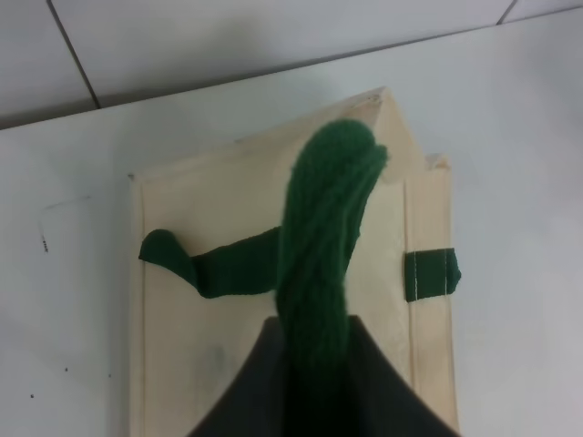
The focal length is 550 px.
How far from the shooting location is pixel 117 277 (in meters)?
0.45

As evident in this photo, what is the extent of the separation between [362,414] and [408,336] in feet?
1.25

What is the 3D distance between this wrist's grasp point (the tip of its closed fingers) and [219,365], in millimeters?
308

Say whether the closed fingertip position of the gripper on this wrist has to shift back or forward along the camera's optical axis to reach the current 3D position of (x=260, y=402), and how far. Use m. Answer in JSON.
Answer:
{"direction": "back", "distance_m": 0.037}

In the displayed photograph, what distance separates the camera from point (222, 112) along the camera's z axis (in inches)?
19.60

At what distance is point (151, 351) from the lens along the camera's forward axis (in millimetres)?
434

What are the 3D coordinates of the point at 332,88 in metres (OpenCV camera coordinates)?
(0.033, -0.125, 0.517)

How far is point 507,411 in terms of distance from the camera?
1.520 ft

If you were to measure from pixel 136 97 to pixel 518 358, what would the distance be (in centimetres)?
42.4

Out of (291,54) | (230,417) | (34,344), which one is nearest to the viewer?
(230,417)

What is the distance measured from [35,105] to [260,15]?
22.1 centimetres

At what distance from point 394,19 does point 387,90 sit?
3.53 inches

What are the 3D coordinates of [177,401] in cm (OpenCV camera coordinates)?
(-9.0, 13.5, 42.0)

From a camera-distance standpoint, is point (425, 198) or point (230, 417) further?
point (425, 198)

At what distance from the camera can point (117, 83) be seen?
1.677 feet

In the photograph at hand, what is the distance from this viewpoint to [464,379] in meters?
0.47

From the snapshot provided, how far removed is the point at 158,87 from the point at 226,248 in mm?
207

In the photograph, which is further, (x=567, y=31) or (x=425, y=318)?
(x=567, y=31)

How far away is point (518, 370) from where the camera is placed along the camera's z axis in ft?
1.55

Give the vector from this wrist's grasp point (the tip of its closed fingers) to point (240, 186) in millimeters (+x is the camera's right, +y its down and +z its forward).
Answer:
(-49, -59, 321)

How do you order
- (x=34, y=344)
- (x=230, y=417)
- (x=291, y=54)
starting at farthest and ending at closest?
1. (x=291, y=54)
2. (x=34, y=344)
3. (x=230, y=417)

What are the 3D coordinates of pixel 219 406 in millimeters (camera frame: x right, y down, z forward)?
(-12, 29, 86)

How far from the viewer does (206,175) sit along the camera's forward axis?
45.5 cm

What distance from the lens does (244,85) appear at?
507 mm

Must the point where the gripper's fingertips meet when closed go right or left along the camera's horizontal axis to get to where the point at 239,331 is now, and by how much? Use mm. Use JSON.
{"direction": "left", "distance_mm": 47}

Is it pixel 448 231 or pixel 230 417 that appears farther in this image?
pixel 448 231

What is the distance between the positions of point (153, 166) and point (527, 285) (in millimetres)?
343
